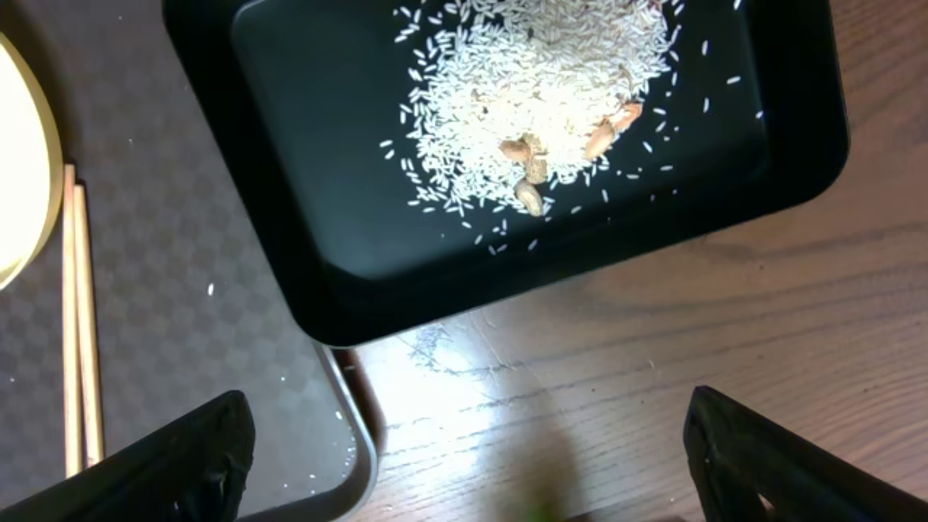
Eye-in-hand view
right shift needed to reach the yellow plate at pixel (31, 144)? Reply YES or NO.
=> NO
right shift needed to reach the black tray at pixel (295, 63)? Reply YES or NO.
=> NO
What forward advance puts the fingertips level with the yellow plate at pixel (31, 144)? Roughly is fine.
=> 17 centimeters
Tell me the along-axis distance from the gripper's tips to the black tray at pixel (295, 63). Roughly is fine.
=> 19 centimeters
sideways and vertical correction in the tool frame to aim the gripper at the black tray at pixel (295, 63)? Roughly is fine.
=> left by 9 centimeters / up by 6 centimeters
